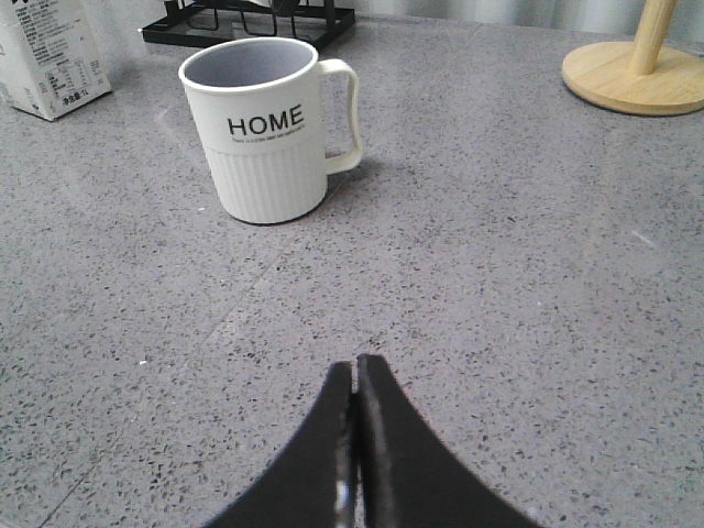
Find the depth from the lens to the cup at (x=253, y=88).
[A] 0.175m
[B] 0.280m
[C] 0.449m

B

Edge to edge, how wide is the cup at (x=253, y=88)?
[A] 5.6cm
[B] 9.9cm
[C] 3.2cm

B

